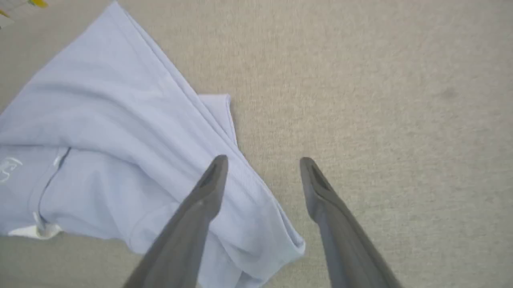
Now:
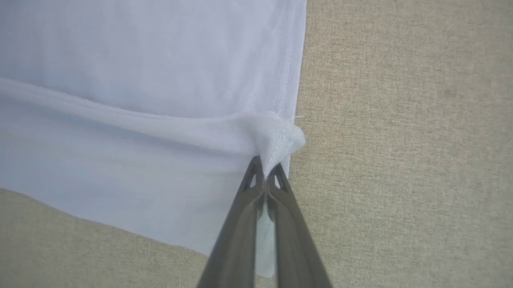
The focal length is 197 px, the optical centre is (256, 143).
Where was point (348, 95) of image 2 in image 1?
[289, 37]
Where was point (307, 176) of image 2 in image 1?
[269, 96]
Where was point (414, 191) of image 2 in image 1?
[355, 88]
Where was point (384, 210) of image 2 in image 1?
[335, 107]
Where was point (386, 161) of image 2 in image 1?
[327, 72]
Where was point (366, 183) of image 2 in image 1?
[315, 91]
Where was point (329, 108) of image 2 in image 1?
[276, 48]
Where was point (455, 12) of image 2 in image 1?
out of view
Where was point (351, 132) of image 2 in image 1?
[295, 59]
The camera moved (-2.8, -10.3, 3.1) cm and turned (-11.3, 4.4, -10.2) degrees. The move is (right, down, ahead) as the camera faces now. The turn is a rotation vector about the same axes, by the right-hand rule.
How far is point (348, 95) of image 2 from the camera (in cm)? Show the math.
In image 1: (289, 37)
Lens distortion: small
Without the rotation = (289, 37) rotated by (11.3, -4.4, 10.2) degrees = (301, -10)
Shift in y = -10 - 95 = -105 px
Pixels from centre = -10 - 143 = -153 px
Depth = (focal length · move down - pixels from centre · move ahead) / shift = (197 · (-10.3) - (-153) · 3.1) / (-105) = (-2029.1 - (-474.3)) / (-105) = -1554.8 / (-105) = 14.8 cm
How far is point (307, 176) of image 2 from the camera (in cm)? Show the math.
In image 1: (269, 96)
Lens distortion: small
Without the rotation = (269, 96) rotated by (11.3, -4.4, 10.2) degrees = (267, 55)
Shift in y = 55 - 176 = -121 px
Pixels from centre = 55 - 143 = -88 px
Depth = (focal length · move down - pixels from centre · move ahead) / shift = (197 · (-10.3) - (-88) · 3.1) / (-121) = (-2029.1 - (-272.8)) / (-121) = -1756.3 / (-121) = 14.5 cm
